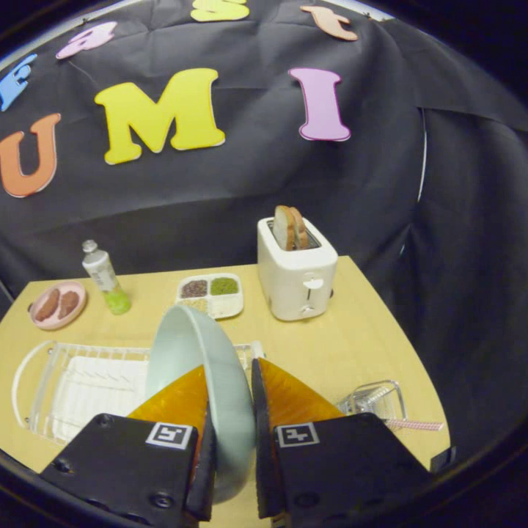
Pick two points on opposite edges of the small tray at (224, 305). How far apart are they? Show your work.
True span ≈ 16.1 cm
Opposite edges: (175, 300), (242, 293)
Apparent span = √((242 − 175)² + (300 − 293)²) = 67 px
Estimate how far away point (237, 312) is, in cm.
50.1
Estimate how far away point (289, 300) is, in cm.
44.3
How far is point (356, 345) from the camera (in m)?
0.397
